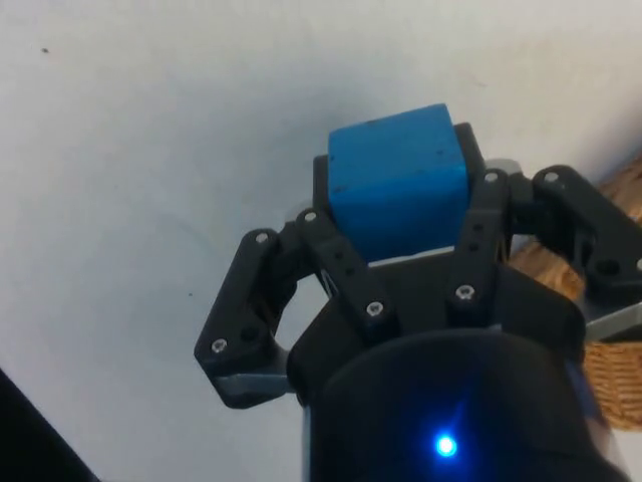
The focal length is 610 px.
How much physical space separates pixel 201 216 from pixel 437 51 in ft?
0.580

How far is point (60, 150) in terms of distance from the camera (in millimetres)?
365

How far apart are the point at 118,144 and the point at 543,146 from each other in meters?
0.250

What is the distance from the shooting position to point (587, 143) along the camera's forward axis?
36.0 cm

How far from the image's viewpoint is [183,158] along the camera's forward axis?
36.8 centimetres

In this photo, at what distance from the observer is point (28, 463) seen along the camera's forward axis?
1.938 ft

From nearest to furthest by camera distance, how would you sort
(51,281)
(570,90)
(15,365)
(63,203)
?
(570,90), (63,203), (51,281), (15,365)

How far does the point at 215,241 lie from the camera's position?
0.408 m

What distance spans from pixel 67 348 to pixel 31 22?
0.256 meters

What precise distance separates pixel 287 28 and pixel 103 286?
0.749 feet

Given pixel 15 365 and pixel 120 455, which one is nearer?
pixel 15 365

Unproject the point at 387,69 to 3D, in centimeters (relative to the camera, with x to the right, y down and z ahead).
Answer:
(3.5, -9.9, 33.3)

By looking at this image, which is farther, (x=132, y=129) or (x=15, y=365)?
(x=15, y=365)

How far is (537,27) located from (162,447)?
463 mm

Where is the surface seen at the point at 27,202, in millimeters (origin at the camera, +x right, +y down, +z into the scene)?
(-187, -31, 389)

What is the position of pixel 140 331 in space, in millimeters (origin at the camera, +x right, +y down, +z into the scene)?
(-138, 61, 465)

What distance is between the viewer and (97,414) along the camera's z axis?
532 millimetres

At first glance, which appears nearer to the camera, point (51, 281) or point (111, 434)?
point (51, 281)

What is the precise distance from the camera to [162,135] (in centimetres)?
35.8

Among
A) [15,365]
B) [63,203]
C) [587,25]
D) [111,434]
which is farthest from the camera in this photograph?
[111,434]

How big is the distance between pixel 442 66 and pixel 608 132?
10.7 cm

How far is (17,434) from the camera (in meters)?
0.557

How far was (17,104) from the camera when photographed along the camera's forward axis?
34.7 centimetres
